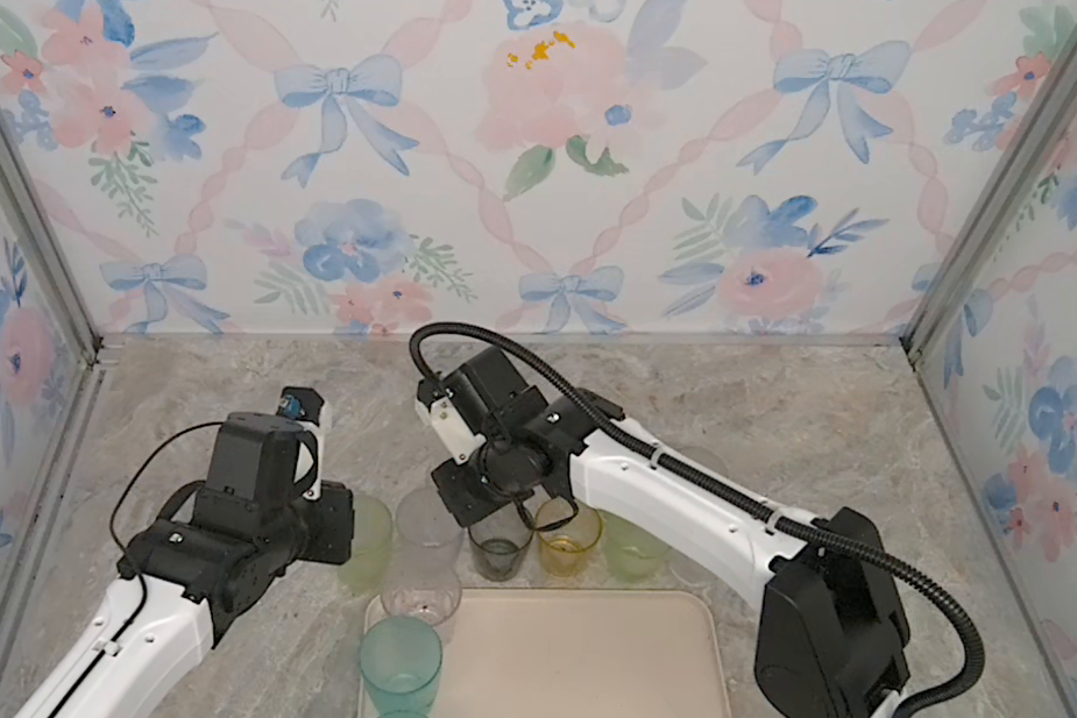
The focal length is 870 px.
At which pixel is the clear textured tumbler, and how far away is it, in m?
(427, 588), 0.956 m
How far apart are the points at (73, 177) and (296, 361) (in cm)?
36.1
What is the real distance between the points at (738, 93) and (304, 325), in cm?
65.4
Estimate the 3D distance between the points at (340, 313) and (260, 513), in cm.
67.5
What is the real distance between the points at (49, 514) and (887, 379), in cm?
113.0
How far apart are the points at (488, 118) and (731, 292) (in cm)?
44.6
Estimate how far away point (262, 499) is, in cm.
63.8
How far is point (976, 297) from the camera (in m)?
1.177
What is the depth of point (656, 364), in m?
1.230
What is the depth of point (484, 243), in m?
1.165
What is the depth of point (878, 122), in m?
1.031
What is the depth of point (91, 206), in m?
1.111
